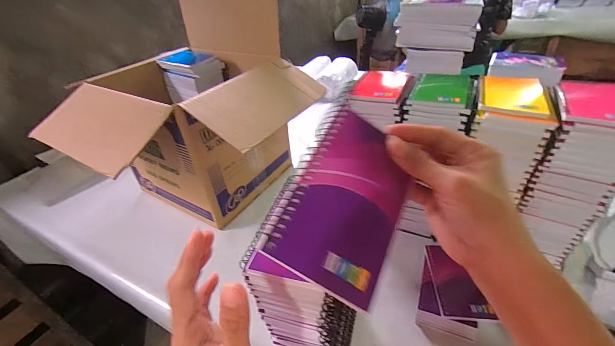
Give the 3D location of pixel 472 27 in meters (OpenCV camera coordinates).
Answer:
(0.421, -0.371, 0.750)

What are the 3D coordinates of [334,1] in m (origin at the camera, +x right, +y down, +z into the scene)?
(0.209, -1.342, 2.305)

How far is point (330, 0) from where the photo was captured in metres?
2.255

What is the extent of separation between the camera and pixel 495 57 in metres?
1.016

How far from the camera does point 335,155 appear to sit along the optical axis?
8.45 inches

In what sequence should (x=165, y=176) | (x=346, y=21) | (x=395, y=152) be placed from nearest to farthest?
(x=395, y=152), (x=165, y=176), (x=346, y=21)

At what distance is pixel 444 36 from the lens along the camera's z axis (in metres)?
0.787

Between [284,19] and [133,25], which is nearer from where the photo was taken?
[133,25]

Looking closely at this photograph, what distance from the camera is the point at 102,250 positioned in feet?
2.267

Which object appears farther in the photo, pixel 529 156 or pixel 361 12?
pixel 361 12

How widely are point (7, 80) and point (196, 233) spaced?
1.100 metres

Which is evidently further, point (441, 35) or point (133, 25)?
point (133, 25)

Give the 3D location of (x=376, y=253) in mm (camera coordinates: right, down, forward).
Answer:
(48, 56, 204)

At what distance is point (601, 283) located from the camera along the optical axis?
397mm

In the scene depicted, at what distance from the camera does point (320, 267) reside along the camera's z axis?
0.185 m

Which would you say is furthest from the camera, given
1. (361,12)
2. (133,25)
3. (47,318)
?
(361,12)

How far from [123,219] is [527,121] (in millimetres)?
839

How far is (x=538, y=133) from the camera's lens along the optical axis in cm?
38.5

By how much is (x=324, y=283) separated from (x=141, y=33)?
1372 millimetres

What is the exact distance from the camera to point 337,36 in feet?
8.047

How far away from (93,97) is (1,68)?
0.546 m

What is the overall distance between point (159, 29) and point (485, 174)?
1402mm

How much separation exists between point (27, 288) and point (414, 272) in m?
1.127
